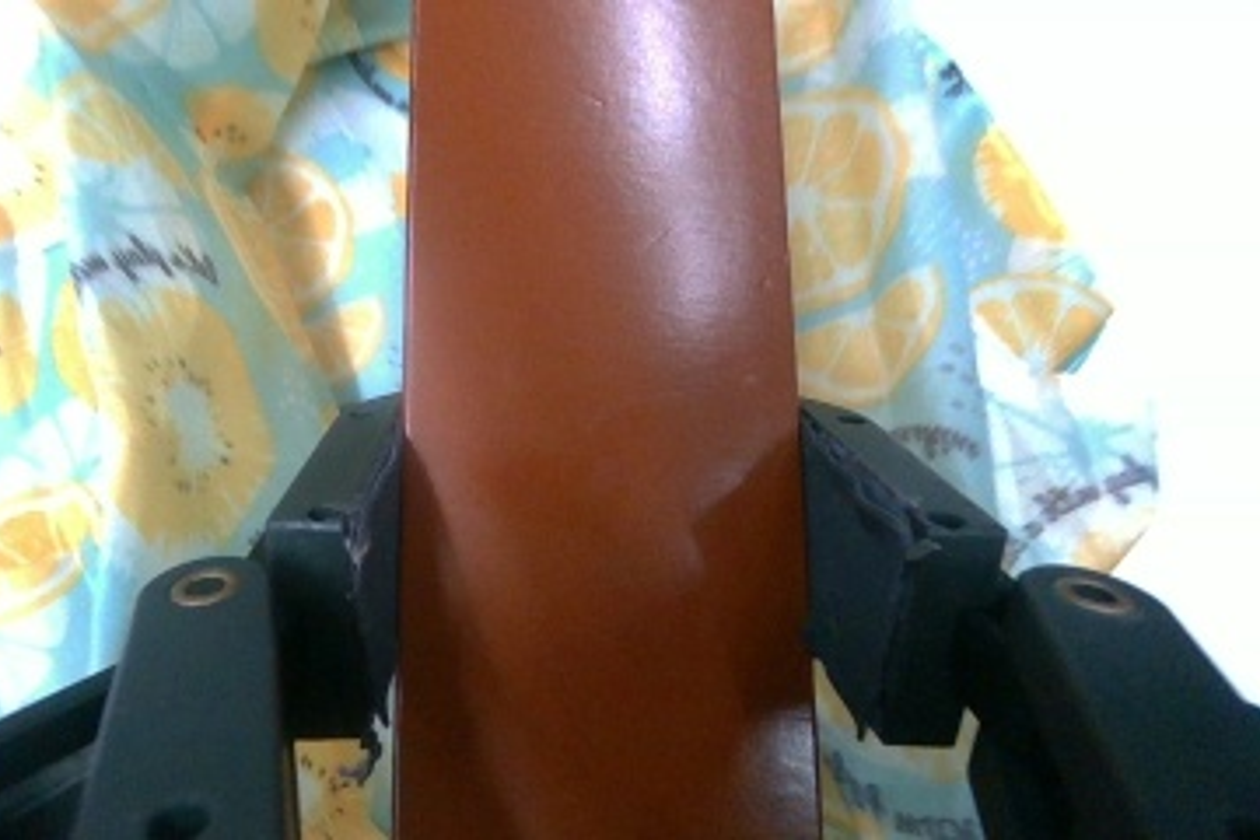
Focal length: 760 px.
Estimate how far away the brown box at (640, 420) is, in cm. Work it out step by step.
Physical size: about 4.6 cm
Edge pixels: (407, 420), (796, 420)
Size in pixels = 796 - 407 = 389 px
Distance from the camera = focal length * physical size / size in pixels = 760 * 4.6 / 389 = 9.0 cm
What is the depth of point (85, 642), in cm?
16.7
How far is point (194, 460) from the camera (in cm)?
13.3
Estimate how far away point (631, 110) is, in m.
0.10
